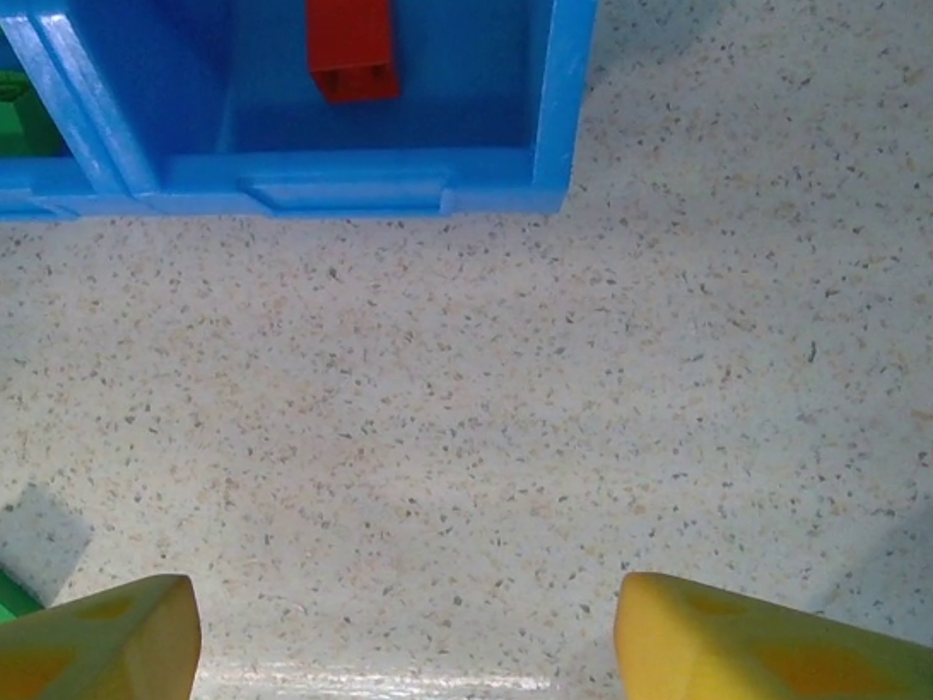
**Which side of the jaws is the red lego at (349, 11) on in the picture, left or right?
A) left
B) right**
A

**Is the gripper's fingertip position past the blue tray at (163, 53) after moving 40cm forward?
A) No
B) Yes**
B

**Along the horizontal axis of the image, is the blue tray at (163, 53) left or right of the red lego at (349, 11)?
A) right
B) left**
B

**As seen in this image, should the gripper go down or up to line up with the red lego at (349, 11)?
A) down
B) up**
B

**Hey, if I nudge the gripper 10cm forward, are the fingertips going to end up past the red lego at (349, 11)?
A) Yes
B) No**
B

